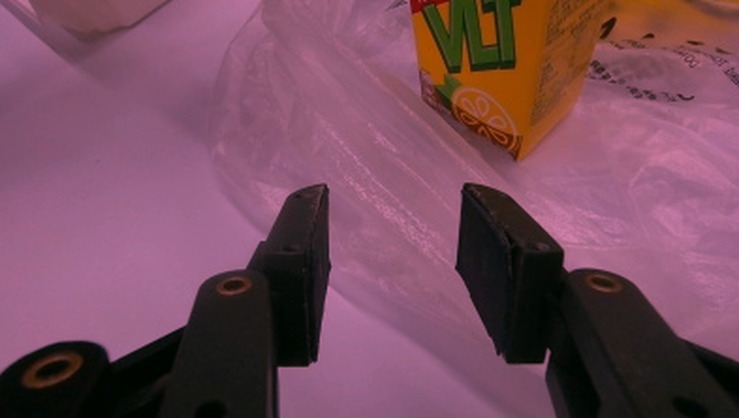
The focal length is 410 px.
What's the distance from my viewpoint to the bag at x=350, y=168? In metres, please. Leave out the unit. 0.203
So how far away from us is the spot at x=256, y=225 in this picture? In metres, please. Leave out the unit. 0.197
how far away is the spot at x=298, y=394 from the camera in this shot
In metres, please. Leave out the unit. 0.154
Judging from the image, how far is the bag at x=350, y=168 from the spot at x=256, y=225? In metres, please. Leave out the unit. 0.053
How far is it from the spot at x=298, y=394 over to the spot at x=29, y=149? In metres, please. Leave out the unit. 0.253
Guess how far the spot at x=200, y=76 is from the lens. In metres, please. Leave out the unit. 0.271
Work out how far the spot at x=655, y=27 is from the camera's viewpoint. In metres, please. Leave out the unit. 0.201
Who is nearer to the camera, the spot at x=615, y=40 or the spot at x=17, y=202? spot at x=615, y=40
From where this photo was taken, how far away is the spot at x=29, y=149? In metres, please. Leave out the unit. 0.269
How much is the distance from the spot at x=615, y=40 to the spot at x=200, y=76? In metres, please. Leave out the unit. 0.247
